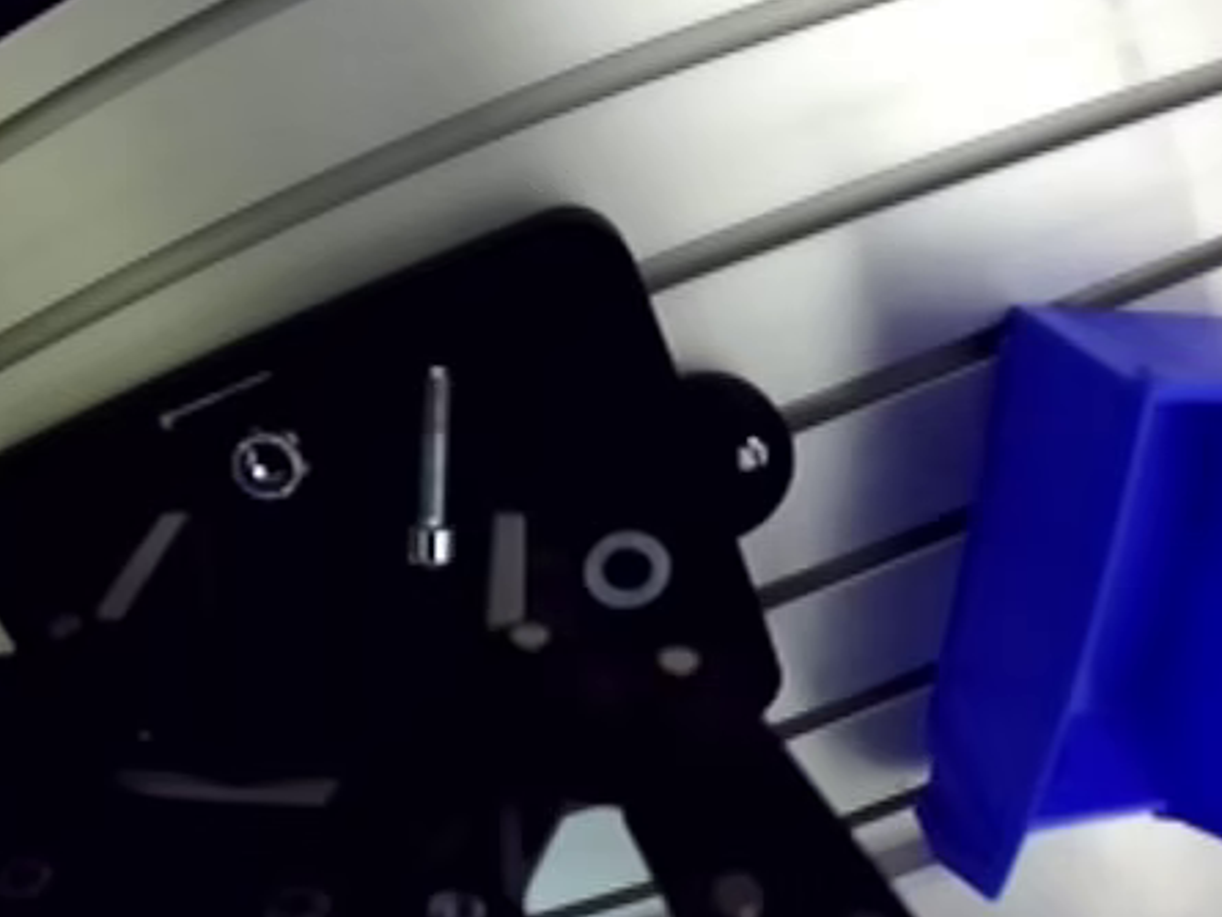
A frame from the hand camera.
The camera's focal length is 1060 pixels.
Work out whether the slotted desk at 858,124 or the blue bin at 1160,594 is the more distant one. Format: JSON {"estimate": "blue bin"}
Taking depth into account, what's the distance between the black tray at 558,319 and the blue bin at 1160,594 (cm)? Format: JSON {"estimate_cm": 21.8}
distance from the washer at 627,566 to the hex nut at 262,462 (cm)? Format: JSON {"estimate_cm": 9.9}
